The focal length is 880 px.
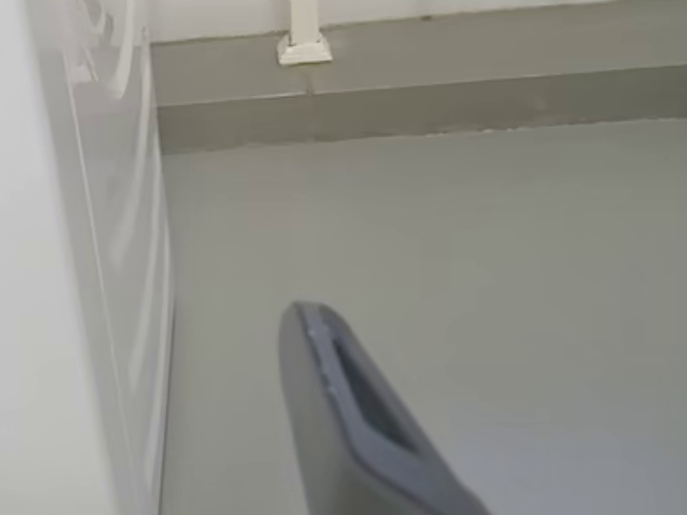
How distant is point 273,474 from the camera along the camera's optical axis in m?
0.715

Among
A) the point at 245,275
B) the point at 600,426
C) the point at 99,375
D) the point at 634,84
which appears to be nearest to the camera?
the point at 99,375

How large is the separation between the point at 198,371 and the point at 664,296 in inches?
16.94

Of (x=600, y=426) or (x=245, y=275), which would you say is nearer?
(x=600, y=426)

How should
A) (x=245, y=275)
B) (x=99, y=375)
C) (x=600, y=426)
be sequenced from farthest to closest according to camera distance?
(x=245, y=275) > (x=600, y=426) > (x=99, y=375)

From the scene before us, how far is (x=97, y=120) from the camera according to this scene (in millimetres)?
448

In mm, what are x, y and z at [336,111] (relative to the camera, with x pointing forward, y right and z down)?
(1177, -10, -186)

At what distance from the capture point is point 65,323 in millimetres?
399

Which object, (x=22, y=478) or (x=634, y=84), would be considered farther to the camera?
(x=634, y=84)

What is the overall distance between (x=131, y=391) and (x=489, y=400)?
0.356m

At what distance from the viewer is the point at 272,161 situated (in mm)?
1155

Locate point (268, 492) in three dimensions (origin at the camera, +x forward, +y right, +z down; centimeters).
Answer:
(69.9, -5.8, 17.8)

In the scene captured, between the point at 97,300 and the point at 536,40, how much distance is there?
97.5 centimetres

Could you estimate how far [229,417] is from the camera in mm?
763

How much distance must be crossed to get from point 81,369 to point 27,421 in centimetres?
4.7

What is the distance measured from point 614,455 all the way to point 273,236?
40.2 cm

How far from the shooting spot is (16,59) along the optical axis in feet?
1.062

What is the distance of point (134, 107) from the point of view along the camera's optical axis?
0.592 meters

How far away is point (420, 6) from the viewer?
53.21 inches

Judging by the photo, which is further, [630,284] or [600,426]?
[630,284]

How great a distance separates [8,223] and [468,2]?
1.101 metres

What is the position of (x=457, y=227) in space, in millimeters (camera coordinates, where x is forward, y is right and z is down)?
(1022, 114, -32)

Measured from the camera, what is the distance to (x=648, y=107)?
4.041 feet
